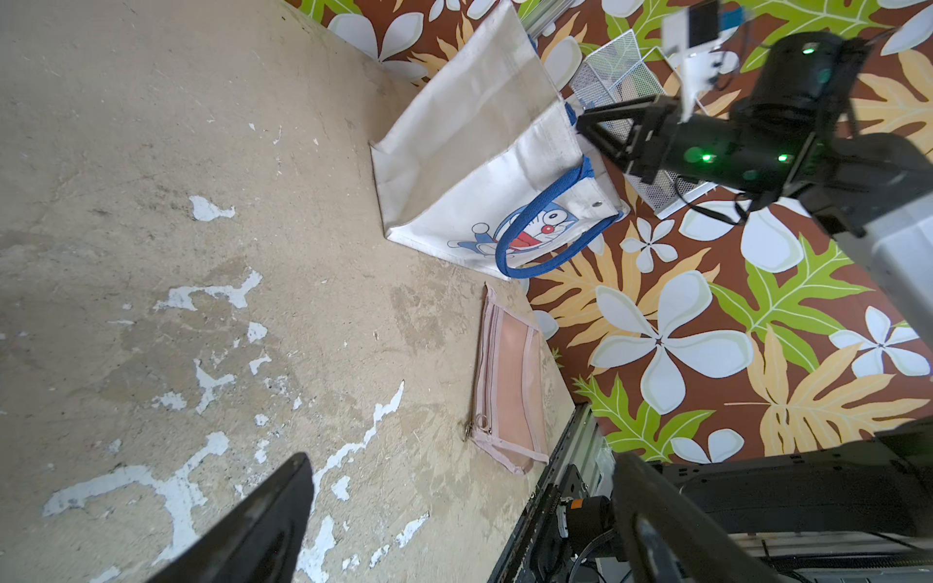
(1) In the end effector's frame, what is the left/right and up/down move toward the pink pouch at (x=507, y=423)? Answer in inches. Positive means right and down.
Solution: +2.1, +9.4
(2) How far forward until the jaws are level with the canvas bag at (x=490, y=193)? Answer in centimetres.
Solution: 32.5
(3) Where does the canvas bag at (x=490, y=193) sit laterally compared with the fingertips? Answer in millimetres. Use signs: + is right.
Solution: +31
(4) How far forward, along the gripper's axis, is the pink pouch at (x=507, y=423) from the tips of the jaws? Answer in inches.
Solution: 9.1
